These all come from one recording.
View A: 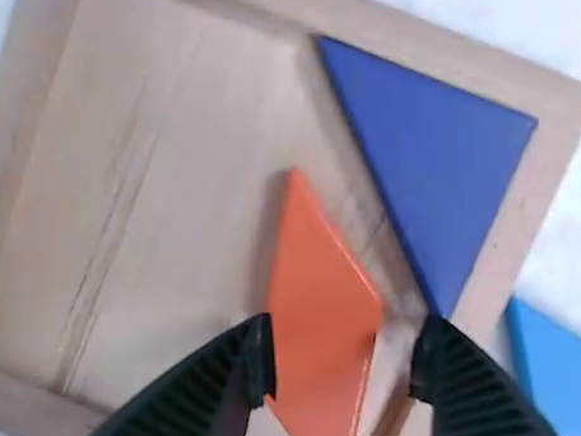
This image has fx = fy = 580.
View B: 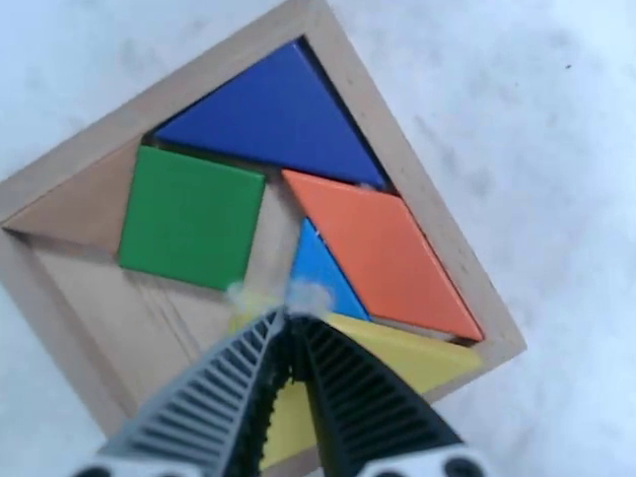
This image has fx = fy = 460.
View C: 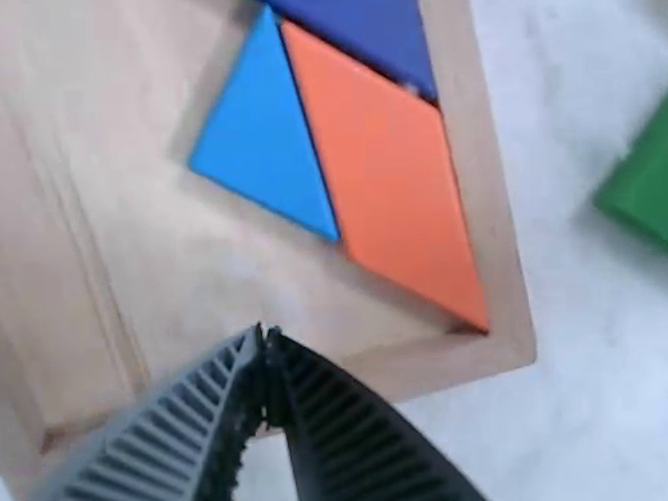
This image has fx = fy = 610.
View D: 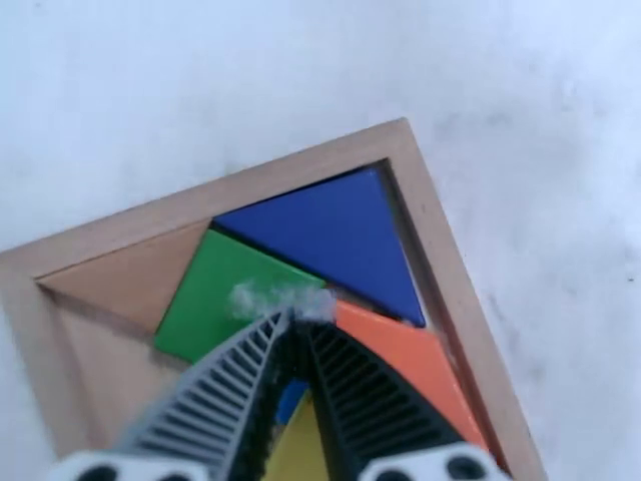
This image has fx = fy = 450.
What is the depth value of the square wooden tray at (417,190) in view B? Approximately 12.1 cm.
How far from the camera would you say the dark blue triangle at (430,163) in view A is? Estimated at 13.0 cm.
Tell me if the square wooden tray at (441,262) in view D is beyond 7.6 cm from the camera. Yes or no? yes
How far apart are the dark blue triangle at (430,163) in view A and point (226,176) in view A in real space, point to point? 4.7 cm or so.
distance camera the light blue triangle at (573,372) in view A Close to 13.1 cm.
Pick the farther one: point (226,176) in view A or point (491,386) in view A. Point (226,176) in view A sits farther back.
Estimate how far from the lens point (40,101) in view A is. The camera is 13.7 cm from point (40,101) in view A.
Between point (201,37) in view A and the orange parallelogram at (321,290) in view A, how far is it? ~6.4 cm
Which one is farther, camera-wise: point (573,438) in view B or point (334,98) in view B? Point (573,438) in view B, I'd say.
